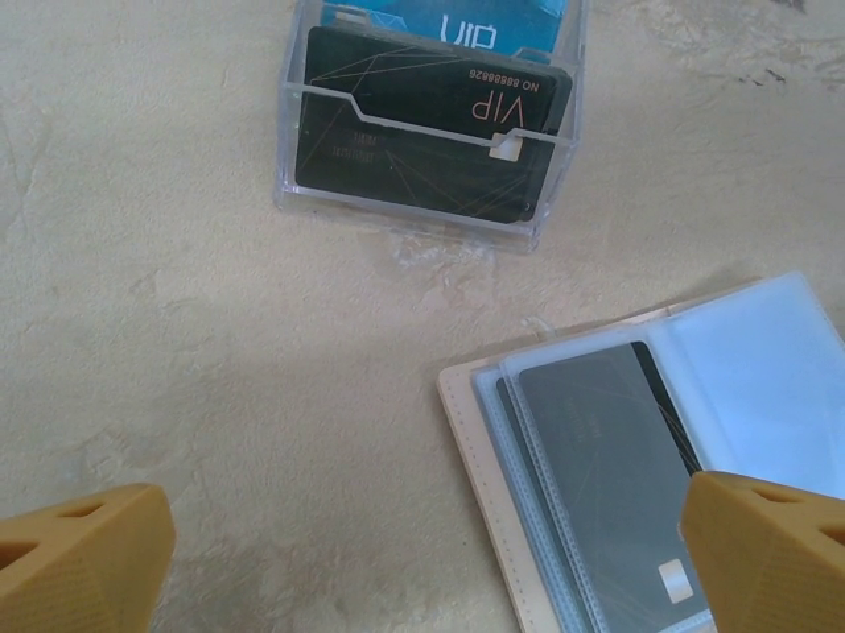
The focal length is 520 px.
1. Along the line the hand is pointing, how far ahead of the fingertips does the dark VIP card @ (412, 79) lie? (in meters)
0.13 m
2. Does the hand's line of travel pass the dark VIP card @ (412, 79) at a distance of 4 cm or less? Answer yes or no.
no
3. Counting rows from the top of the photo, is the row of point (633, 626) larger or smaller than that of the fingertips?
larger
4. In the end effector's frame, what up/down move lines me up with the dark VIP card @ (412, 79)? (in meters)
0.07 m up
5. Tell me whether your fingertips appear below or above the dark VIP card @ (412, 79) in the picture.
below
